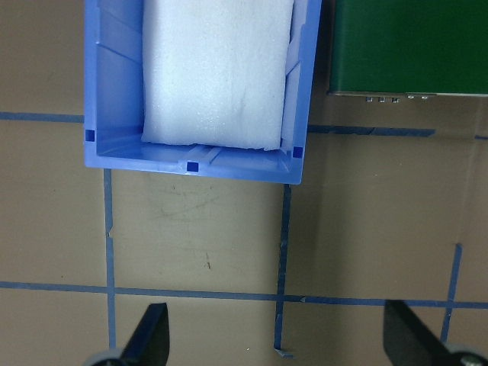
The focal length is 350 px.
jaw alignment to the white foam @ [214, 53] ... 5 cm left and 18 cm up
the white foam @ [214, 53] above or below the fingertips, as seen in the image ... above
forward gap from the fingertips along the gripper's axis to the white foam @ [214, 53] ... 26 cm
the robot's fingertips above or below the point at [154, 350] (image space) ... above
